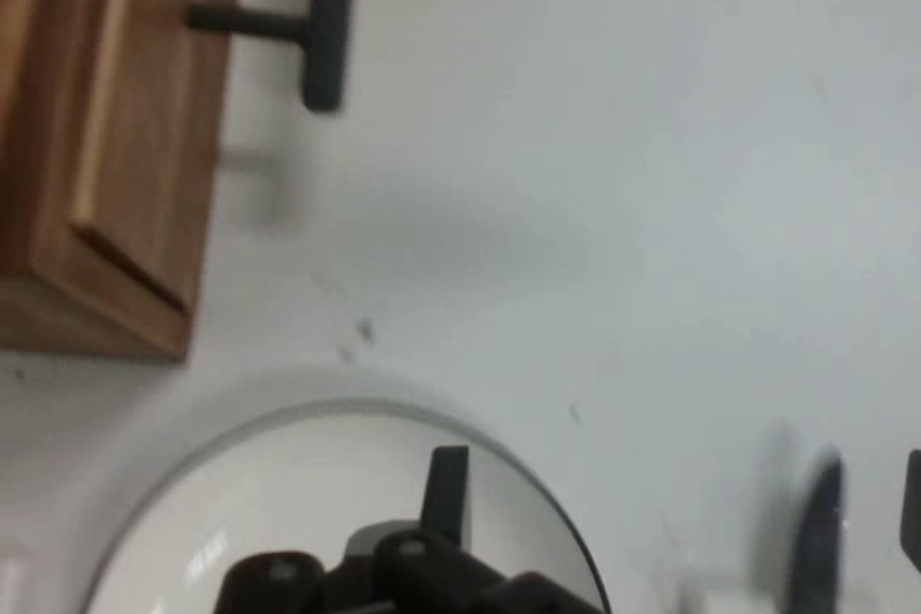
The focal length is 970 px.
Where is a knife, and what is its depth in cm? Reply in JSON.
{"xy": [816, 534], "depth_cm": 36.8}
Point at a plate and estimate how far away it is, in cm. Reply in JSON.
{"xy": [210, 543], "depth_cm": 35.2}
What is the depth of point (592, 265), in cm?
40.2
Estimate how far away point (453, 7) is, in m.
0.428
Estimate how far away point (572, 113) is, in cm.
41.8
